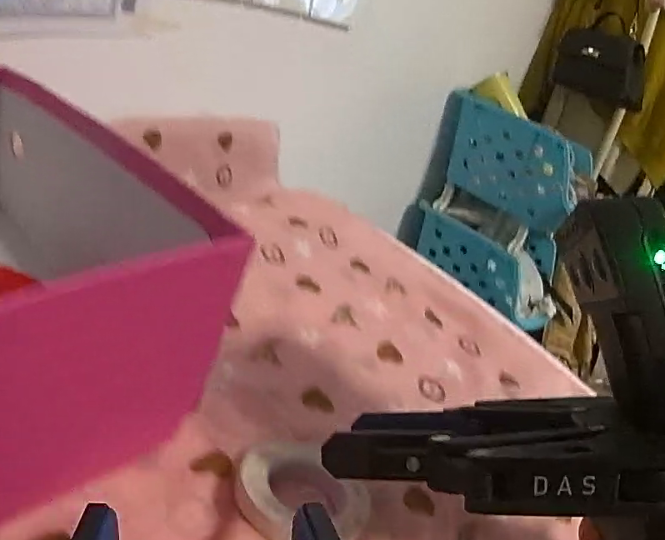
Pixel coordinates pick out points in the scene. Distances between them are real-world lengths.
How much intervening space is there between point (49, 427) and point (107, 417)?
2.5cm

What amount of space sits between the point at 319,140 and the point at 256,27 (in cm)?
19.3

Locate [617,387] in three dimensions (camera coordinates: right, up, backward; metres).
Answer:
(0.128, -0.042, -0.197)

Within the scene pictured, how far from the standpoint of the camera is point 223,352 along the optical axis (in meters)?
0.274

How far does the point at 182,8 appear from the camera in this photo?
0.389 m

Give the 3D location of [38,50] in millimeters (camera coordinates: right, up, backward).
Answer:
(-198, 175, -309)

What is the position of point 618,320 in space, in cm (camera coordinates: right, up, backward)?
(10.8, -1.2, -17.0)

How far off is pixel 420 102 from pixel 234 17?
40.3 cm

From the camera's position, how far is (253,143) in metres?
0.500

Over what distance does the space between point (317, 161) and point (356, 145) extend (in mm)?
78

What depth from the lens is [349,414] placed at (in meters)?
0.270

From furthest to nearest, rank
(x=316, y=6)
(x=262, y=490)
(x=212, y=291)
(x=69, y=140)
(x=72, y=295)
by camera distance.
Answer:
(x=316, y=6) → (x=69, y=140) → (x=262, y=490) → (x=212, y=291) → (x=72, y=295)

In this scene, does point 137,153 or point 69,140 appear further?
point 69,140

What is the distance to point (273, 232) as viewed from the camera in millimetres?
423

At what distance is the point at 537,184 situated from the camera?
2.614 ft

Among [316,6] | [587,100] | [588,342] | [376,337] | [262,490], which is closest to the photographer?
[262,490]

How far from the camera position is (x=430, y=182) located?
944 millimetres

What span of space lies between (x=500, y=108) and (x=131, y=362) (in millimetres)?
797

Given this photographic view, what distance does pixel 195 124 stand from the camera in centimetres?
44.5

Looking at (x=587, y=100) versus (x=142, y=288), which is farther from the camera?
(x=587, y=100)

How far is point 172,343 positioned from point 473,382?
237mm

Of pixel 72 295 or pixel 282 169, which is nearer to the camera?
pixel 72 295

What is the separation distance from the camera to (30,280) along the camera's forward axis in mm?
241
